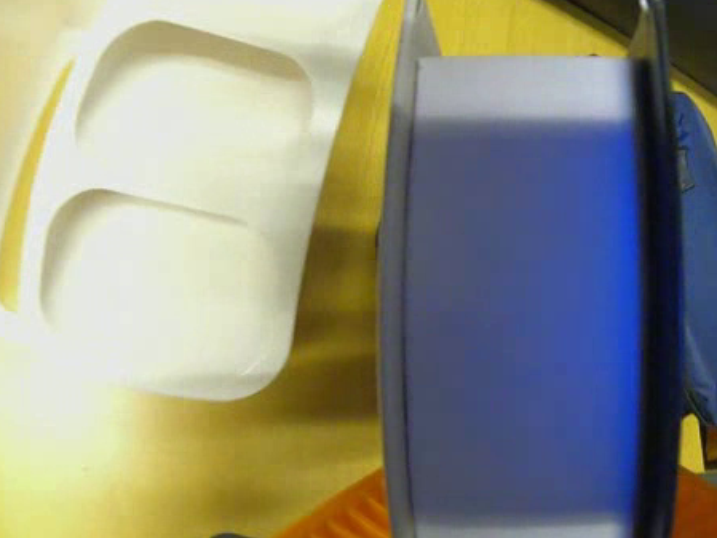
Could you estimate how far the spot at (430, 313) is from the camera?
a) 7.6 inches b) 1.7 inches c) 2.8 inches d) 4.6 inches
c
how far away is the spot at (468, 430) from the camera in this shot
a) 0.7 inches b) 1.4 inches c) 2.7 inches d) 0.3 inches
c
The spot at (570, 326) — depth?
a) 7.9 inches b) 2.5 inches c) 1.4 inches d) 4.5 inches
b
